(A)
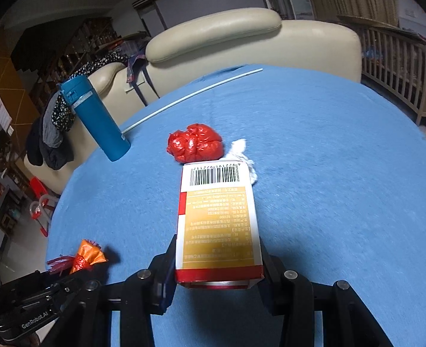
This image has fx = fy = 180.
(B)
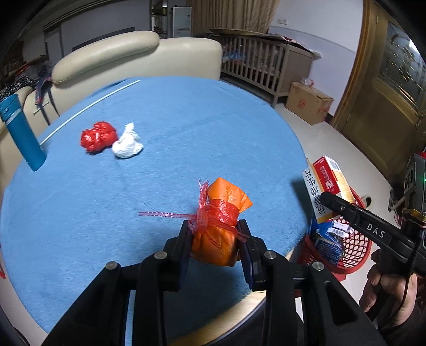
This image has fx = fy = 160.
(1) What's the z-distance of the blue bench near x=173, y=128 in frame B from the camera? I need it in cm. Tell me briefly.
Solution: 32.4 cm, roughly.
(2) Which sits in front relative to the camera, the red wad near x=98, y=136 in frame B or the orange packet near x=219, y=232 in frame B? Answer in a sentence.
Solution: It's the orange packet.
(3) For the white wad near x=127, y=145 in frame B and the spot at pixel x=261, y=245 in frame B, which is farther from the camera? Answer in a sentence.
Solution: The white wad near x=127, y=145 in frame B is the more distant one.
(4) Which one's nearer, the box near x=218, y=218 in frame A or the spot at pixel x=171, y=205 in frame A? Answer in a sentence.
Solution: Pretty sure it's the box near x=218, y=218 in frame A.
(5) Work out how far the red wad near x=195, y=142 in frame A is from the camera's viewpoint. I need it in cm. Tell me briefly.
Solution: Roughly 25.1 cm.
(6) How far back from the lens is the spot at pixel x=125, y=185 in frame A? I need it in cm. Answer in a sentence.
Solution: I'd say 30.6 cm.
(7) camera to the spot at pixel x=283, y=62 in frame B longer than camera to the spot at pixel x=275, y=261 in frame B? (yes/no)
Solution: yes
